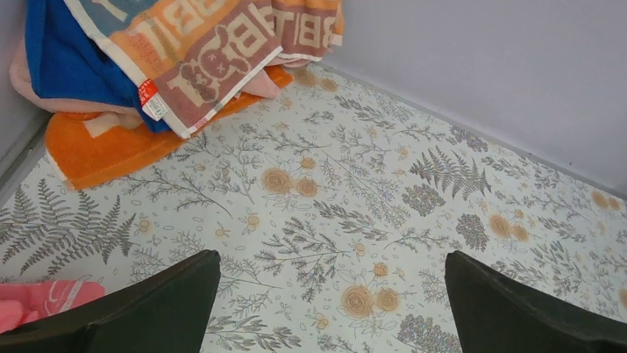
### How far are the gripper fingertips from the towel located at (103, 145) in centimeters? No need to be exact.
38

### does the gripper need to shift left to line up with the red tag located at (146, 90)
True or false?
true

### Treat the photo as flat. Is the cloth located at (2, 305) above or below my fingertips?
below

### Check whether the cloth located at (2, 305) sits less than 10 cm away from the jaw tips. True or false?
false

